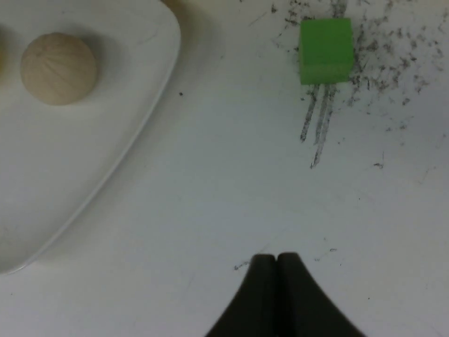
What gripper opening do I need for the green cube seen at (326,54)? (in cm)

3.8 centimetres.

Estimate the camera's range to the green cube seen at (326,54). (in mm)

304 millimetres.

